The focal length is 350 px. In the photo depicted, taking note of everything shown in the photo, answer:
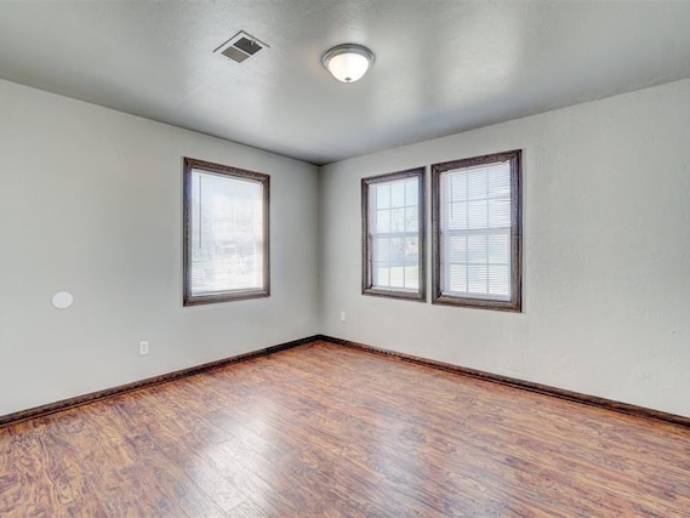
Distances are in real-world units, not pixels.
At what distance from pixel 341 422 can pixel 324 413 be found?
21cm

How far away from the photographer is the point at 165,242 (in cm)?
340

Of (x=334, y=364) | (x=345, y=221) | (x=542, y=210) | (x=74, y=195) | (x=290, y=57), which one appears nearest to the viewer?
(x=290, y=57)

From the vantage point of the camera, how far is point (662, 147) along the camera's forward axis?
9.18 ft

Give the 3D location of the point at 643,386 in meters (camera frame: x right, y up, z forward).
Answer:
(2.31, -0.99, 2.88)

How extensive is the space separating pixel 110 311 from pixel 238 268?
4.64 ft

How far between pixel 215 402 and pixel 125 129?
255 centimetres

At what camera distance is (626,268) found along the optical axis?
9.68ft

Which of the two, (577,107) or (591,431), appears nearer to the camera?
(591,431)

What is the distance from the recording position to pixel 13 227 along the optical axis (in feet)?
8.25

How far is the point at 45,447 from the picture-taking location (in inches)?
86.6

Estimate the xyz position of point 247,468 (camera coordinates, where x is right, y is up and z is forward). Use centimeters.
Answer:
(-57, -122, 204)

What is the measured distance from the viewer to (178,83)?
8.46 feet

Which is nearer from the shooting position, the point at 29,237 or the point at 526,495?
the point at 526,495

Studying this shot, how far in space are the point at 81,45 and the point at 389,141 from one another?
2.90m

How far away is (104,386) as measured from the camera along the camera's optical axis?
9.76 feet

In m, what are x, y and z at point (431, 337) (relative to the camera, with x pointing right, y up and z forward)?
(0.96, -0.88, 4.02)

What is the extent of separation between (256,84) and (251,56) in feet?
1.24

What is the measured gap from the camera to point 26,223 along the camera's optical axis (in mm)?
2569

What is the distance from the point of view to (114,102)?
9.45ft

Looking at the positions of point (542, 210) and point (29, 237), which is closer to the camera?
point (29, 237)

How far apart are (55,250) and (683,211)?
15.7 ft

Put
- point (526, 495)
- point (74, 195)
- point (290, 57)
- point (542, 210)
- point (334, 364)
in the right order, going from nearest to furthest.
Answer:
point (526, 495) < point (290, 57) < point (74, 195) < point (542, 210) < point (334, 364)
